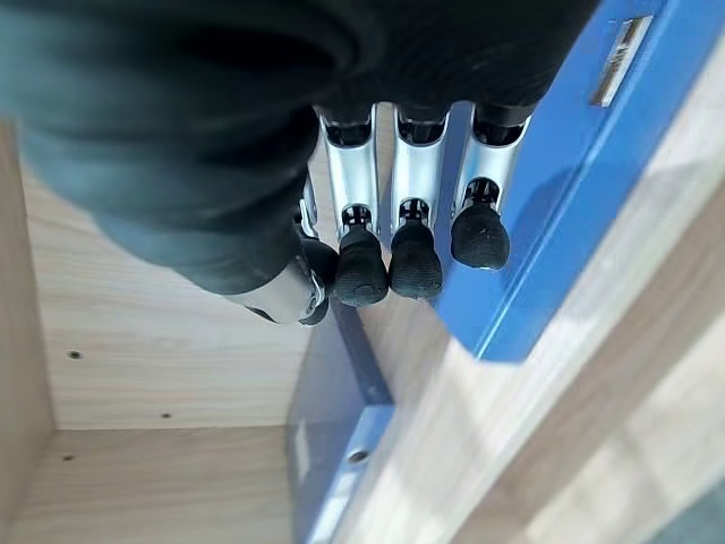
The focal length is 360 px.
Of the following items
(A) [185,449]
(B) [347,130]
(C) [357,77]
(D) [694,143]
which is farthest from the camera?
(A) [185,449]

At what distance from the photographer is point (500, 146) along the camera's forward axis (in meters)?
0.121

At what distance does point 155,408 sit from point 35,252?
0.255 m

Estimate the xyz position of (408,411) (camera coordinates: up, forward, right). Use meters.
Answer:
(-0.115, 0.333, 0.060)

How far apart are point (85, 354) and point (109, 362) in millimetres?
27

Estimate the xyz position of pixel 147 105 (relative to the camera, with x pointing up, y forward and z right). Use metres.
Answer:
(0.022, 0.042, -0.023)

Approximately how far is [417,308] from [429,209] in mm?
198

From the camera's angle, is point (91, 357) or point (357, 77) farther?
point (91, 357)

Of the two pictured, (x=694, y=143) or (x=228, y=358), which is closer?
(x=694, y=143)

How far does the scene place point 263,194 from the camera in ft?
0.201

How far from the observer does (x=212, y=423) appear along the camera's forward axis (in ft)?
1.808

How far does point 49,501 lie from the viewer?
405 millimetres

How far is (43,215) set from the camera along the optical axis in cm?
34.7

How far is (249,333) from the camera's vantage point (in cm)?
47.4

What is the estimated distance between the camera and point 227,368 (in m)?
0.498

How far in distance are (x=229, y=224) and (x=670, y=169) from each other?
0.757 feet

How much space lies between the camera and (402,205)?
0.131m

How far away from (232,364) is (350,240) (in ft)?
1.377

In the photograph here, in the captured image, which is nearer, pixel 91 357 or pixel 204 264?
pixel 204 264

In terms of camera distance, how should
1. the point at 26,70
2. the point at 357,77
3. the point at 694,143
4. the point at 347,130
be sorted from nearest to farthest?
the point at 26,70 < the point at 357,77 < the point at 347,130 < the point at 694,143

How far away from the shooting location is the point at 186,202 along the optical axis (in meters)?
0.054

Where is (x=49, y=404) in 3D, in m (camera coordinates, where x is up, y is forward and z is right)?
(-0.141, 0.437, -0.361)

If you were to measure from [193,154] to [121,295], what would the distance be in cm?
41.9
